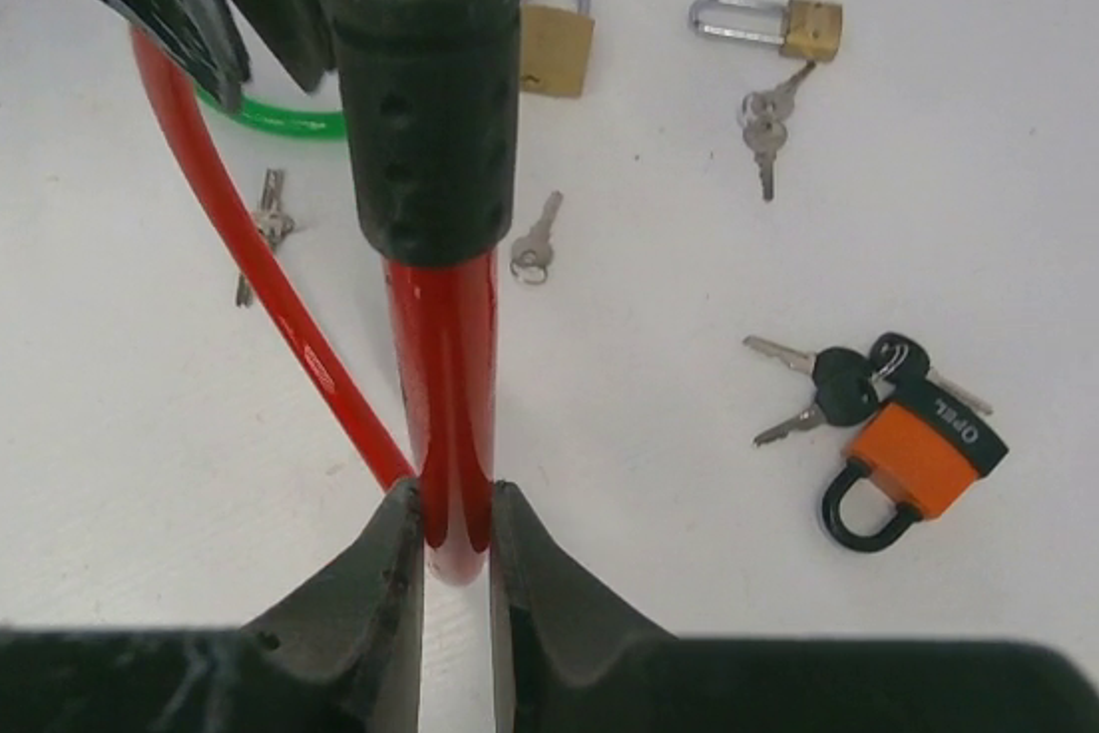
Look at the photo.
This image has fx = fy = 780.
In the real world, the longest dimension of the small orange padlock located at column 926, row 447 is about 7 centimeters.
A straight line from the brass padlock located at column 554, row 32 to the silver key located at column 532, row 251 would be 11 centimeters long.
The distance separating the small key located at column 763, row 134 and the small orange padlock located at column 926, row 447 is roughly 17 centimeters.
